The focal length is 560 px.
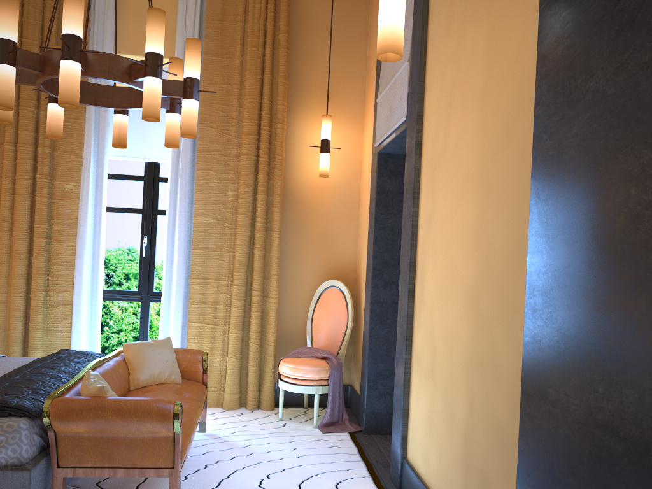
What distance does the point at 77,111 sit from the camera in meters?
4.69

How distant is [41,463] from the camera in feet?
8.42

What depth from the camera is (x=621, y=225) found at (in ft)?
3.57

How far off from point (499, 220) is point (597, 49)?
3.35 ft

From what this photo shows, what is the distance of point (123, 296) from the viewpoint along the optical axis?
202 inches

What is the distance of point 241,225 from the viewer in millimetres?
4780

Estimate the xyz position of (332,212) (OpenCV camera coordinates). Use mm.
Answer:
(55, -392, 5102)

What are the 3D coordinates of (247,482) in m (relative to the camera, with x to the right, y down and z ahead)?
(-0.45, 1.30, 3.25)

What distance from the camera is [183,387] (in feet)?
12.6

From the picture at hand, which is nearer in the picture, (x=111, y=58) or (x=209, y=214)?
(x=111, y=58)

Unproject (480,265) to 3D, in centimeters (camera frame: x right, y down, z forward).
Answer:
(64, 4, 233)

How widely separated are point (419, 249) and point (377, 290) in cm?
115

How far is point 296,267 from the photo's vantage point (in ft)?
16.6

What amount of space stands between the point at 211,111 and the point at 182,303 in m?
1.66

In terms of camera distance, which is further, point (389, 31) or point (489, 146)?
point (489, 146)

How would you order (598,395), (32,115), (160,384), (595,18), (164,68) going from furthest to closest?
(164,68) > (32,115) > (160,384) > (595,18) > (598,395)

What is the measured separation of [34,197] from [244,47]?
7.09 feet

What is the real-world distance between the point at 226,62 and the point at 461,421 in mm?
3672

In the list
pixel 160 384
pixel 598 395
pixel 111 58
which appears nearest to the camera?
pixel 598 395

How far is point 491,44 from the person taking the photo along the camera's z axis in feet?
7.63

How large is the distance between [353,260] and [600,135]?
3.98 meters

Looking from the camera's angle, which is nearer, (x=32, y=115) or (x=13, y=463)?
(x=13, y=463)

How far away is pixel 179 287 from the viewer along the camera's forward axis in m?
4.78
